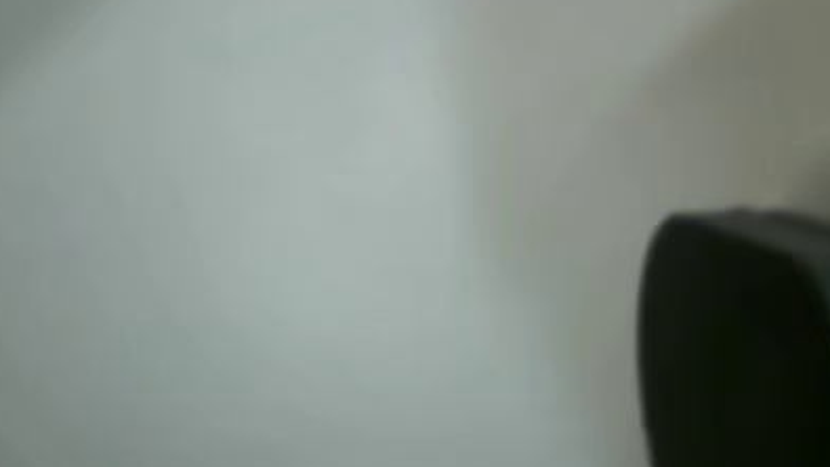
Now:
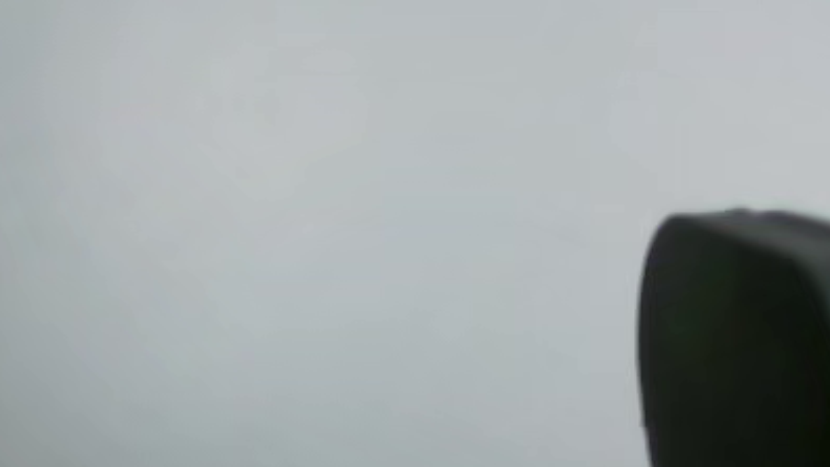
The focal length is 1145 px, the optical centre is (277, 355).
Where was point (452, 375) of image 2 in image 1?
hidden
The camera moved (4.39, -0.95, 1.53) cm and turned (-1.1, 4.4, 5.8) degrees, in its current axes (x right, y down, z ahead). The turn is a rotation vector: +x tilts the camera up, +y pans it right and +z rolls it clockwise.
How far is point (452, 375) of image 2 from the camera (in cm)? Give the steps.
In image 1: hidden, so can't triangulate
Depth by eye ~ 20.3 cm
